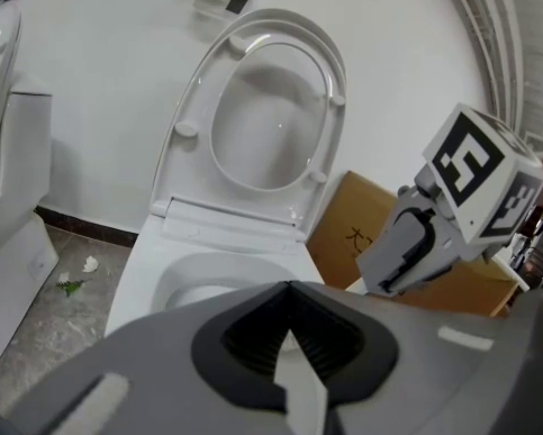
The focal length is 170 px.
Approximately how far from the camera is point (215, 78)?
0.814 feet

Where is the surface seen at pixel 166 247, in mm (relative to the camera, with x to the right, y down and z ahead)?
(-183, 55, 275)

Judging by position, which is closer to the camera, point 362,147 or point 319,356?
point 319,356

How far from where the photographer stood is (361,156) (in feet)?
2.45

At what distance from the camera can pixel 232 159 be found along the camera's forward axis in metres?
0.37

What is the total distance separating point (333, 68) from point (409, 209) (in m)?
0.36

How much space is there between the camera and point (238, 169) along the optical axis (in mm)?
382

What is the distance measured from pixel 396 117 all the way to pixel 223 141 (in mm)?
906

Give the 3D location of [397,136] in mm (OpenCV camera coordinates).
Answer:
(696, -441, 732)

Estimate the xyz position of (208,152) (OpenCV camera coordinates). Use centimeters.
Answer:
(-12.3, -12.4, 30.4)

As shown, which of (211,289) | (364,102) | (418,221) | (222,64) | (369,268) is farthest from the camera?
(364,102)

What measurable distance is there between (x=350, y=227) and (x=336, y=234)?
84mm

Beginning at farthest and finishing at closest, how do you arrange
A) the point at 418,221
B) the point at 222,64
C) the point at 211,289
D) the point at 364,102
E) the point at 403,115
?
the point at 403,115, the point at 364,102, the point at 211,289, the point at 222,64, the point at 418,221

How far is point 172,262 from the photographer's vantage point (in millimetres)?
259

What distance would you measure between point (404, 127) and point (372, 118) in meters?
0.27

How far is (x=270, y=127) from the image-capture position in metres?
0.37

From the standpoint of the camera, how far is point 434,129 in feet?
2.56

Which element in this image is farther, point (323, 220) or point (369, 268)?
point (323, 220)

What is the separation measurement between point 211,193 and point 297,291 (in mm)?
299

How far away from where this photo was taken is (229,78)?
24.7 cm

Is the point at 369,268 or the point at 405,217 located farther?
the point at 369,268

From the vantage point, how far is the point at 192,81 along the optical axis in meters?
0.24

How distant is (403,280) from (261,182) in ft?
1.12
